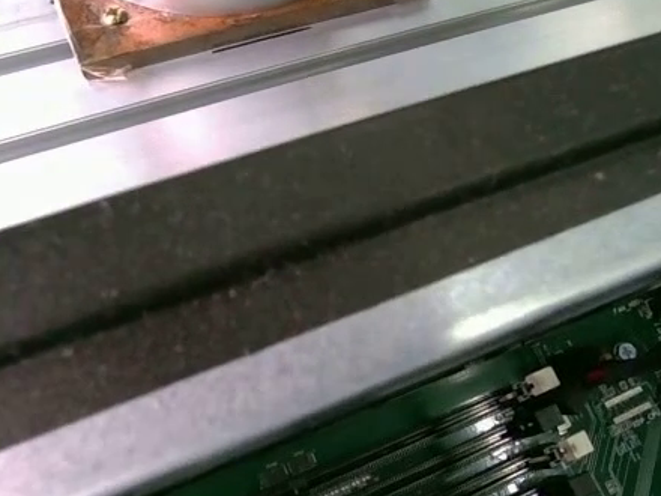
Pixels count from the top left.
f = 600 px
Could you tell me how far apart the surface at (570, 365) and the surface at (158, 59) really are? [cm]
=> Roughly 19.9 centimetres.
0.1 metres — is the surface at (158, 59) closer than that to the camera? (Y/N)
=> N.
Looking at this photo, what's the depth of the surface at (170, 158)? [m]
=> Roughly 0.238 metres.
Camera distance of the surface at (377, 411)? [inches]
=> Roughly 7.2 inches.
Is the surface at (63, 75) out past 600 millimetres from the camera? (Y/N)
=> N.
